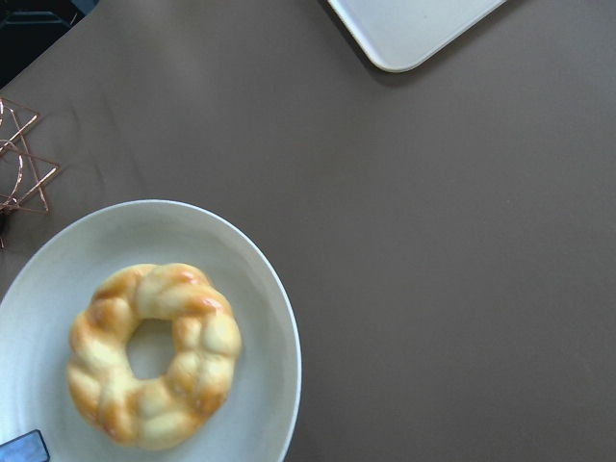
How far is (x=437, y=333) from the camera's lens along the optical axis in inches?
14.94

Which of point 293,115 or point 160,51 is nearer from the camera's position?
point 293,115

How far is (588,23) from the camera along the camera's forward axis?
1.212ft

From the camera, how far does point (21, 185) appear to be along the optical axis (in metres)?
0.578

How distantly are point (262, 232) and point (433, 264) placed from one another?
170 millimetres

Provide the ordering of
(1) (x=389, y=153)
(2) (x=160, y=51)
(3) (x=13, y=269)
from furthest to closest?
(3) (x=13, y=269) > (2) (x=160, y=51) > (1) (x=389, y=153)

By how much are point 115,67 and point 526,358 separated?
0.546 metres

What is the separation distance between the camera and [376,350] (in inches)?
15.54

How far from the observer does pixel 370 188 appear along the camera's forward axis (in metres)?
0.416

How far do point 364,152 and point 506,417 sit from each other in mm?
256

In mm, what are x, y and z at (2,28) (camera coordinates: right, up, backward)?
(-393, 258, -567)

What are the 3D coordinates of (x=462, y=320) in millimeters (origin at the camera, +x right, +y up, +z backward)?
(129, -76, -374)

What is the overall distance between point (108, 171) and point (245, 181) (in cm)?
18.6

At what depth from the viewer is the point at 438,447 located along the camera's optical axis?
36.8cm

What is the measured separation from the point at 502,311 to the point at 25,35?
65.9 centimetres

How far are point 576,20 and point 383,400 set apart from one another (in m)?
0.363

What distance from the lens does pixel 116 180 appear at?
0.523 m

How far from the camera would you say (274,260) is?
1.446 feet

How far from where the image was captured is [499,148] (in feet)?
1.252

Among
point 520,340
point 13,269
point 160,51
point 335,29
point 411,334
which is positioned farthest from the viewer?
point 13,269

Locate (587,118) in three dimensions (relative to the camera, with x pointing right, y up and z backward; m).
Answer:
(0.226, 0.090, -0.361)

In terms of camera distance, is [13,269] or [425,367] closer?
[425,367]

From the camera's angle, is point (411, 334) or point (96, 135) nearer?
point (411, 334)
